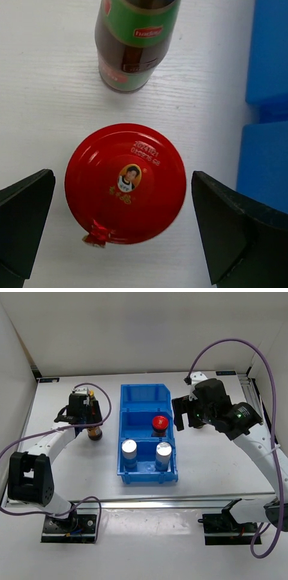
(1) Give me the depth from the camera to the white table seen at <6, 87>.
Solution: 0.248 m.
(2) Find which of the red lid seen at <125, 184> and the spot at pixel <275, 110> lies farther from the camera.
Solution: The spot at pixel <275, 110>.
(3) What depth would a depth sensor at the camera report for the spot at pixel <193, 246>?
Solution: 0.280 m.
